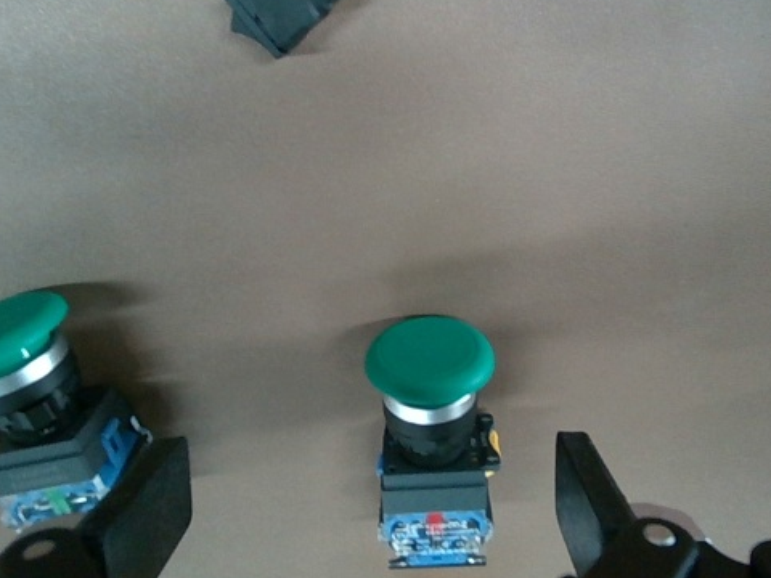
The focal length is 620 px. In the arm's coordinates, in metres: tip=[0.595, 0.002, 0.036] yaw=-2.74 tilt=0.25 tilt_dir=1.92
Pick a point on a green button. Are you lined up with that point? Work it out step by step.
Green button: pixel (429, 360)
Going straight down, the gripper lands at: (380, 405)
Offset right in the image ≈ 0.014 m
Offset up in the image ≈ 0.013 m
Image right, in the arm's axes = (cos(yaw), sin(yaw)) = (cos(-2.74), sin(-2.74)) = (-0.920, -0.391)
Image up, in the arm's axes = (-sin(yaw), cos(yaw)) = (0.391, -0.920)
Move = offset right × image right + offset up × image up = 0.014 × (-0.920, -0.391) + 0.013 × (0.391, -0.920) = (-0.008, -0.017) m
Goal = tip + move = (0.595, 0.002) + (-0.008, -0.017) = (0.587, -0.015) m
Length of the move = √((-0.008)² + (-0.017)²) = 0.019 m
Lined up (within 0.02 m)? 0.019 < 0.02, so yes
